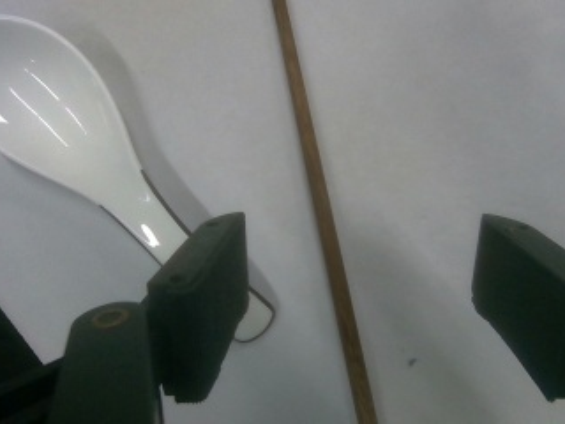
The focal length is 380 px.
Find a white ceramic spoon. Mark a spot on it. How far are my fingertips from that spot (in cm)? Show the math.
Where the fingertips would meet: at (356, 241), depth: about 11.2 cm
White ceramic spoon: at (30, 96), depth: about 12.6 cm
Ahead = object depth - fingertip depth = 12.6 - 11.2 = 1.4 cm
Right of the fingertips: about -10.7 cm
Down from the fingertips: about -4.7 cm
Distance = sqrt(ahead^2 + right^2 + down^2) = sqrt(1.4^2 + (-10.7)^2 + (-4.7)^2) = 11.8 cm
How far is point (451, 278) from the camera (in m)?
0.139
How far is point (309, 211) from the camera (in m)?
0.139
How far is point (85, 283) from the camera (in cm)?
13.7
